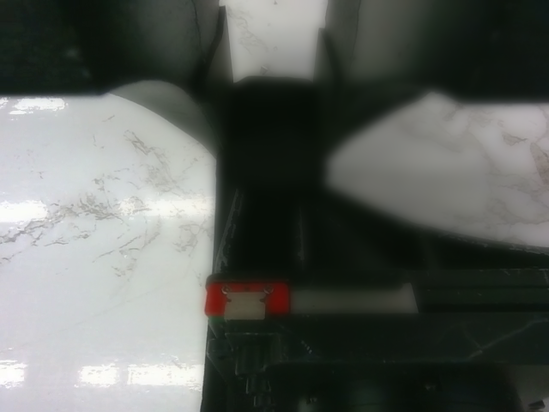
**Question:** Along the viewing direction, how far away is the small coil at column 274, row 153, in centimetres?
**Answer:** Roughly 11.8 cm.

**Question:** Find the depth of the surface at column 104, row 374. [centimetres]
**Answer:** About 14.8 cm from the camera.

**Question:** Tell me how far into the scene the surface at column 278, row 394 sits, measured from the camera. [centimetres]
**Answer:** Maybe 8.5 cm.

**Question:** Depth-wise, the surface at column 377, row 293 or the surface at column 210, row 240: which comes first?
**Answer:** That would be the surface at column 377, row 293.

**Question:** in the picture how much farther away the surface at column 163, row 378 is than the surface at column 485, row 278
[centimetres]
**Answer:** Just about 6.1 cm.

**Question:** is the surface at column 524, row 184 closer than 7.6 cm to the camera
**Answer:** No.

